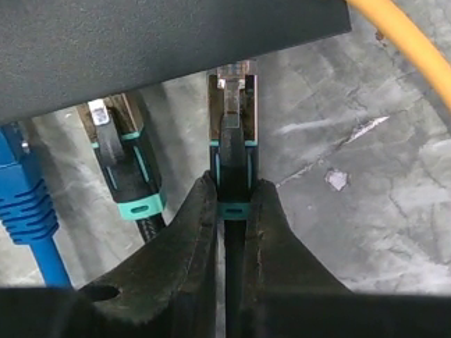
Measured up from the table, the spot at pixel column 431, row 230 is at 0.0 cm.
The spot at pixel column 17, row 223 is 1.7 cm above the table.
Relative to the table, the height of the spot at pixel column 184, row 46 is 2.6 cm.
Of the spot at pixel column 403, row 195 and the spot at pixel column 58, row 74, the spot at pixel column 58, row 74 is higher.
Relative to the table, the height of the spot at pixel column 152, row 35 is 2.6 cm.
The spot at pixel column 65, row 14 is 2.6 cm above the table.
